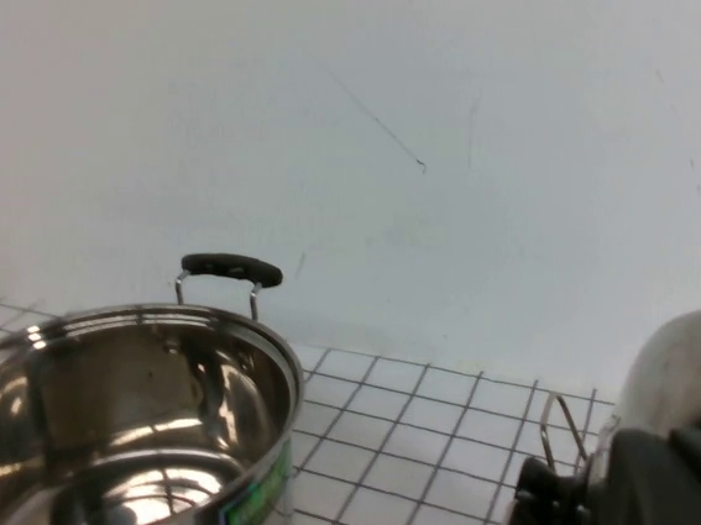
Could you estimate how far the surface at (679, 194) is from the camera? approximately 0.522 meters
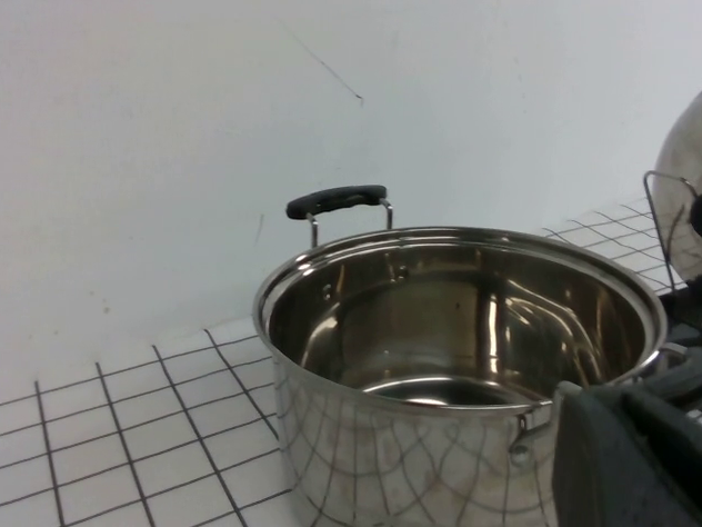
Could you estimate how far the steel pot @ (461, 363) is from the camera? approximately 0.503 meters
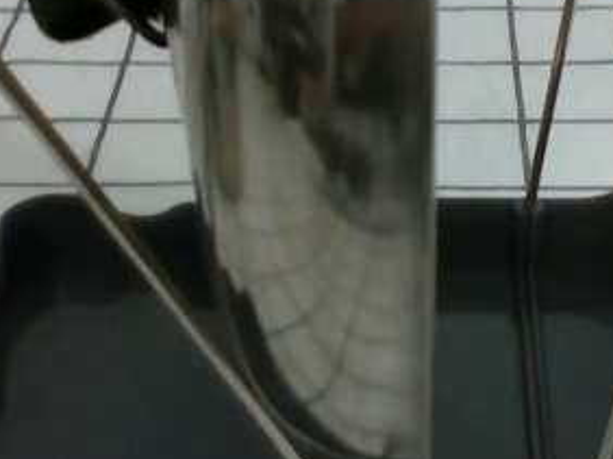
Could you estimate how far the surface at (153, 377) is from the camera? approximately 0.375 meters
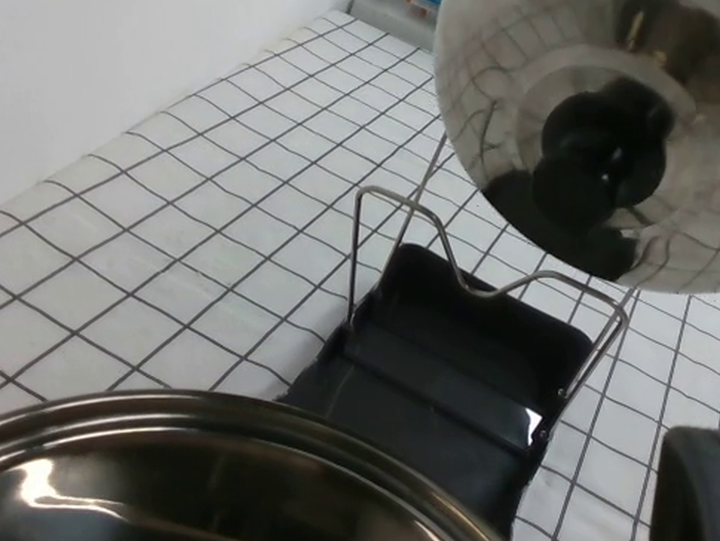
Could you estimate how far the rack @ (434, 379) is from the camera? approximately 0.586 meters
